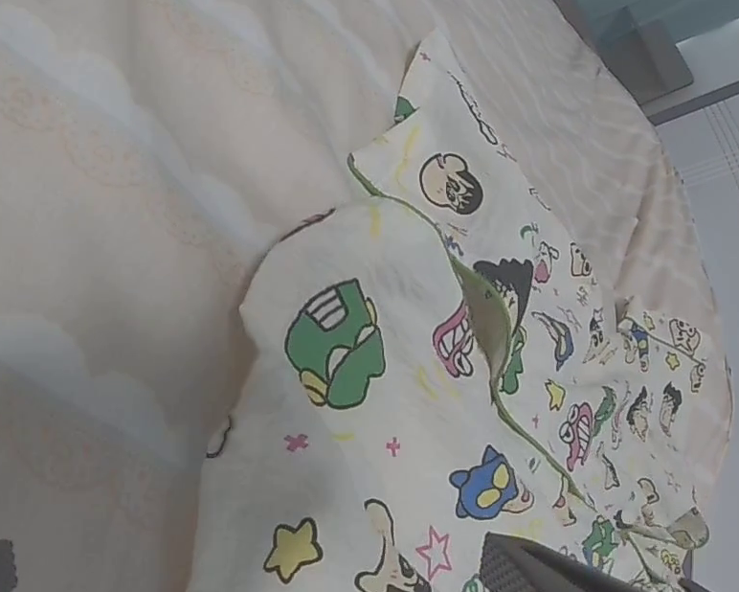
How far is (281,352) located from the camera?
6.40 inches

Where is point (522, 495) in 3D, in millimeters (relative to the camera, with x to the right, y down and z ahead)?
(84, 104, 257)

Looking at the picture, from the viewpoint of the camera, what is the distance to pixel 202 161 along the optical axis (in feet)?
0.52

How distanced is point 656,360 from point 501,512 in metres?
0.42

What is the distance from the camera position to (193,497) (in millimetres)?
127

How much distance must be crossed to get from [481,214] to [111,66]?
9.42 inches

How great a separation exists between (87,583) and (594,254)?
578 mm

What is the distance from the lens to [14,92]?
0.11 m

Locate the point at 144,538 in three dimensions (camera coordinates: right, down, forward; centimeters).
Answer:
(-5.6, 6.4, 11.2)

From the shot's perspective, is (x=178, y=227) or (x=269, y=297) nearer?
(x=178, y=227)

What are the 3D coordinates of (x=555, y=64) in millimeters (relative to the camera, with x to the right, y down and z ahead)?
(321, -376, 787)

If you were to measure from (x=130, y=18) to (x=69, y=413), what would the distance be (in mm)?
135

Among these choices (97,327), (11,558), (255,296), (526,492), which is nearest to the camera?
(11,558)

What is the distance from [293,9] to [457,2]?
30.5cm

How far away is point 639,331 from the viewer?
0.57m

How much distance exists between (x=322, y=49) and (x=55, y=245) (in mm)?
174

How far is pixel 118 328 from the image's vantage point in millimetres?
121

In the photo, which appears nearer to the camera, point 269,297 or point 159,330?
point 159,330

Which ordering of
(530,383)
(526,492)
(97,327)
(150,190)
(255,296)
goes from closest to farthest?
(97,327)
(150,190)
(255,296)
(526,492)
(530,383)

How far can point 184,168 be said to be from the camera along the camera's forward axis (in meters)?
0.15

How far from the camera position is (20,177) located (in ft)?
0.35

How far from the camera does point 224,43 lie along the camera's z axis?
17.7 cm

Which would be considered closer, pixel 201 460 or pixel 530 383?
pixel 201 460
